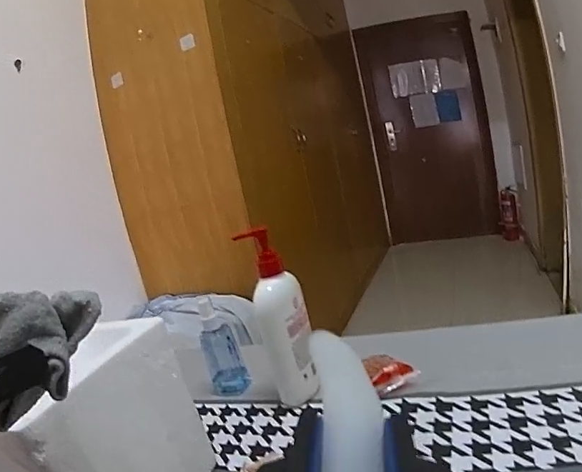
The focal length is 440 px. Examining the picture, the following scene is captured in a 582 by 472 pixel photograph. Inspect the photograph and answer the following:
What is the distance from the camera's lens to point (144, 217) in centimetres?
176.4

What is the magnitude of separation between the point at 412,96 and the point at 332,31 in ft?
3.248

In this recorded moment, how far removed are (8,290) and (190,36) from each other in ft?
3.531

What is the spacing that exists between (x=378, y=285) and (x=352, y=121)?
1.296 m

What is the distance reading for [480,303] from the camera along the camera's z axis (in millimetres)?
2326

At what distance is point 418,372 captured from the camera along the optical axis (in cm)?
44.0

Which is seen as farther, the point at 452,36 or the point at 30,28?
the point at 452,36

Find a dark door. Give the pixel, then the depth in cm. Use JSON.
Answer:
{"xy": [423, 127], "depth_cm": 368.4}

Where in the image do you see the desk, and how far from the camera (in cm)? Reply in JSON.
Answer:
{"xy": [530, 448], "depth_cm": 29.6}

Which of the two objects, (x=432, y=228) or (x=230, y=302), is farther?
(x=432, y=228)

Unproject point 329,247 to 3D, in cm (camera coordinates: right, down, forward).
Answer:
(21.5, 6.3, 242.2)

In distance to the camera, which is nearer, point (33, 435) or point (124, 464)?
point (33, 435)

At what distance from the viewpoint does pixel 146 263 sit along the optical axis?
1.826 metres

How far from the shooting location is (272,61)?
198.3cm

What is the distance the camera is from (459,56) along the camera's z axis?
11.191 ft

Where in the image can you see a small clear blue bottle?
[219,352]

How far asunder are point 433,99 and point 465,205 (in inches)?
39.17

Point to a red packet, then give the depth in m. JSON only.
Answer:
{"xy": [387, 373], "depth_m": 0.441}

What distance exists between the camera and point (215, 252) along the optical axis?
1686mm

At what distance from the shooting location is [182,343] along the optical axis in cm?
138.7

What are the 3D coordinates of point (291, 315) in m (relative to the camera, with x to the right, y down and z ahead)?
(0.000, 0.084, 0.458)
